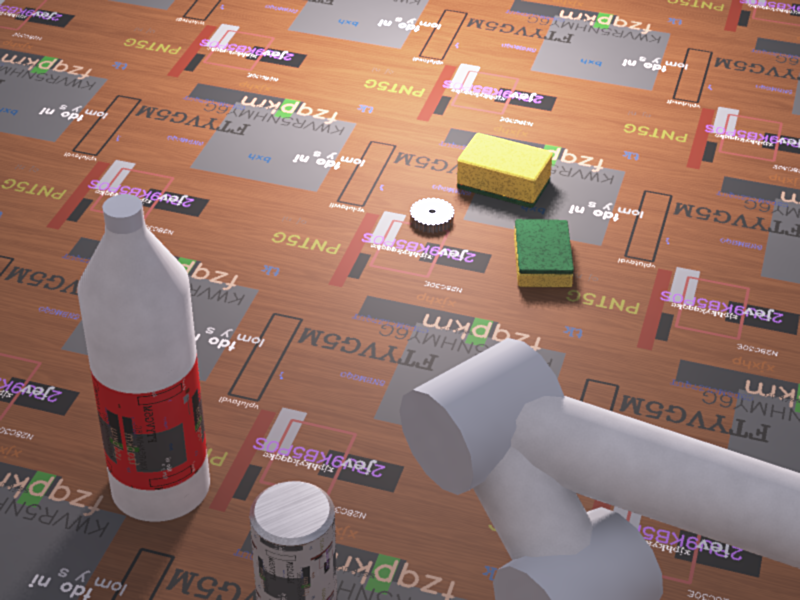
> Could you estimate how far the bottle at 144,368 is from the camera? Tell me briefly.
About 1.20 metres.
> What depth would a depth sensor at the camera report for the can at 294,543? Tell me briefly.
Around 1.15 metres.
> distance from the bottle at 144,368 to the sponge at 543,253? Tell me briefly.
Around 0.52 metres.
